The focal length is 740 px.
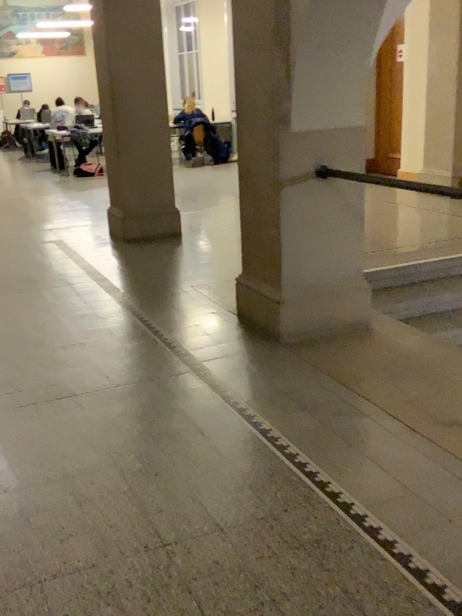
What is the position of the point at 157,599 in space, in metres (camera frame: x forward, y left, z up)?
(2.12, 0.21, -0.85)

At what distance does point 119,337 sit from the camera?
4421mm

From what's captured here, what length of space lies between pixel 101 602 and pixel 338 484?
0.99 m

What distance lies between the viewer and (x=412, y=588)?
6.98ft

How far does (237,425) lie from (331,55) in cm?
193

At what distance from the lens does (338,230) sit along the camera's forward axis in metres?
4.17

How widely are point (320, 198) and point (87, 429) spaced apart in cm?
181

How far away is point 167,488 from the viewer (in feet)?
8.98

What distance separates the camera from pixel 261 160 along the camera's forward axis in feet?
13.2

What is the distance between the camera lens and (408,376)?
3619 millimetres

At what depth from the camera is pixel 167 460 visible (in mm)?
2947

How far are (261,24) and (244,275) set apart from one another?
4.55 feet

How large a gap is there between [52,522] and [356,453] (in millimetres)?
1192

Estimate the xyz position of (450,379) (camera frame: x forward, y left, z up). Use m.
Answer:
(3.56, -1.05, -0.35)

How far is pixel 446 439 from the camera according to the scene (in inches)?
118

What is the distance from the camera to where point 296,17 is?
3.72 meters

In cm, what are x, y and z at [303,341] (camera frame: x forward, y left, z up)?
(416, -41, -19)
